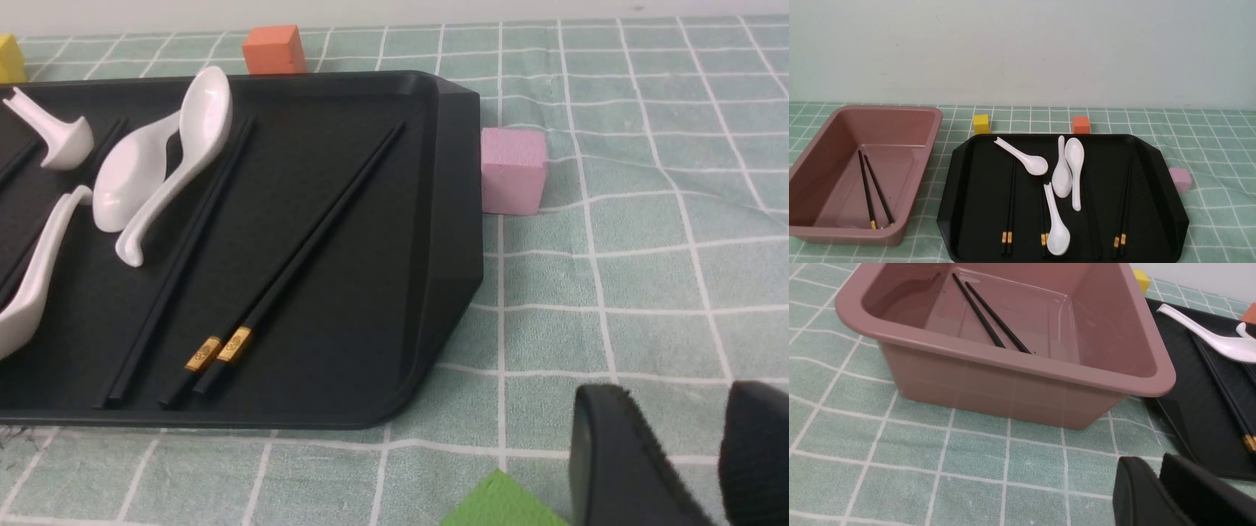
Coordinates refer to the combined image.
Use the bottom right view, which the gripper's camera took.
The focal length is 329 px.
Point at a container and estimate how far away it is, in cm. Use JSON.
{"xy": [1008, 358], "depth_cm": 20.3}
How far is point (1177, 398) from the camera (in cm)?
36.0
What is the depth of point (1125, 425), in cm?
31.2
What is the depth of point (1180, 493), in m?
0.099
